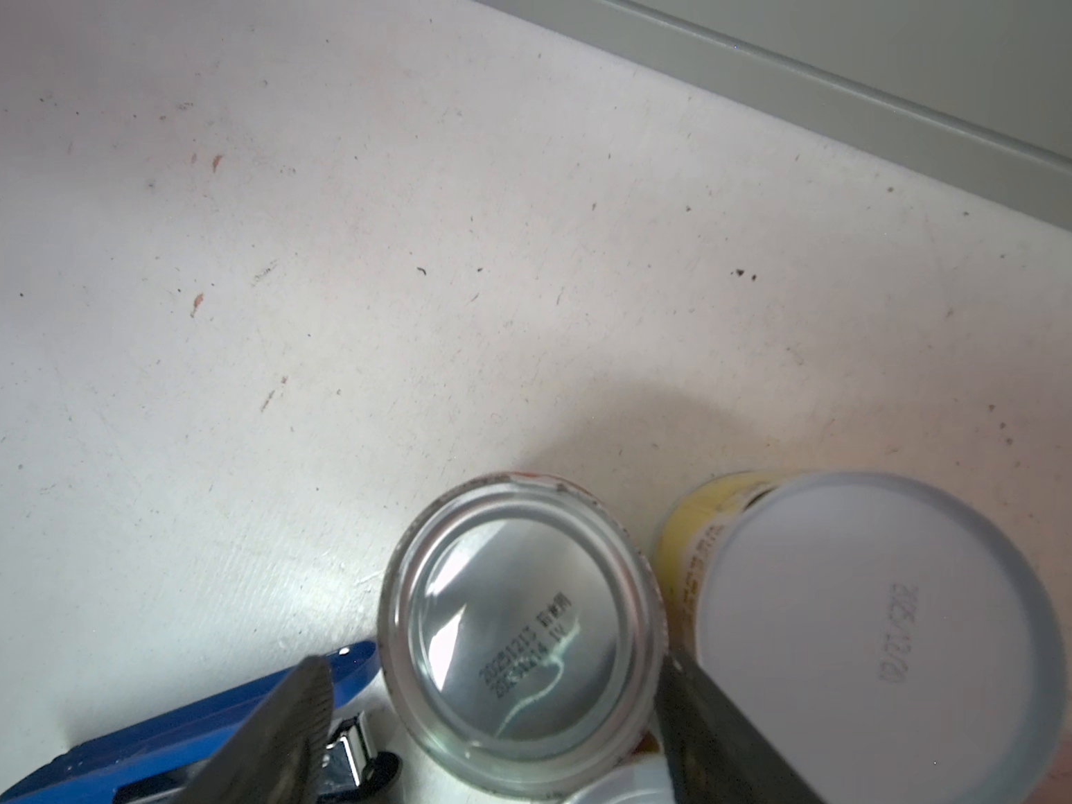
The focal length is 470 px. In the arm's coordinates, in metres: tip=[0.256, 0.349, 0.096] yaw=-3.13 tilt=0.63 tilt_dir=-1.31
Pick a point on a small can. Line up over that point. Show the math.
Small can: pixel (522, 625)
Spot straight below the gripper: (496, 659)
Offset right in the picture ≈ 0.006 m
Offset up in the picture ≈ 0.007 m
Picture right, in the arm's axes = (cos(yaw), sin(yaw)) = (cos(-3.13), sin(-3.13)) = (-1.000, -0.012)
Picture up, in the arm's axes = (-sin(yaw), cos(yaw)) = (0.012, -1.000)
Move = offset right × picture right + offset up × picture up = 0.006 × (-1.000, -0.012) + 0.007 × (0.012, -1.000) = (-0.006, -0.007) m
Target = tip + move = (0.256, 0.349) + (-0.006, -0.007) = (0.250, 0.342) m
Length of the move = √((-0.006)² + (-0.007)²) = 0.009 m
Lined up to begin with (within 0.02 m)? 0.009 < 0.02, so yes
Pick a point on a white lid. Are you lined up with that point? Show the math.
White lid: pixel (877, 636)
Spot straight below the gripper: (496, 659)
Offset right in the picture ≈ 0.086 m
Offset up in the picture ≈ 0.005 m
Picture right, in the arm's axes = (cos(yaw), sin(yaw)) = (cos(-3.13), sin(-3.13)) = (-1.000, -0.012)
Picture up, in the arm's axes = (-sin(yaw), cos(yaw)) = (0.012, -1.000)
Move = offset right × picture right + offset up × picture up = 0.086 × (-1.000, -0.012) + 0.005 × (0.012, -1.000) = (-0.086, -0.006) m
Target = tip + move = (0.256, 0.349) + (-0.086, -0.006) = (0.170, 0.343) m
Length of the move = √((-0.086)² + (-0.006)²) = 0.086 m
Lined up (within 0.02 m)? 0.086 ≥ 0.02, so no
